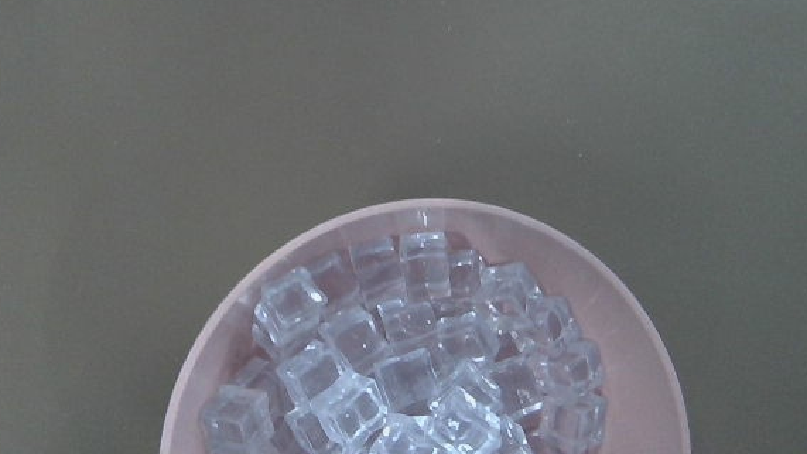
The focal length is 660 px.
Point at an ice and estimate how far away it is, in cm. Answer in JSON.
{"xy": [421, 249], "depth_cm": 27.2}
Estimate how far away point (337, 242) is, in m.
0.252
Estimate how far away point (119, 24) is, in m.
0.331
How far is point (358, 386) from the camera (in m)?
0.272
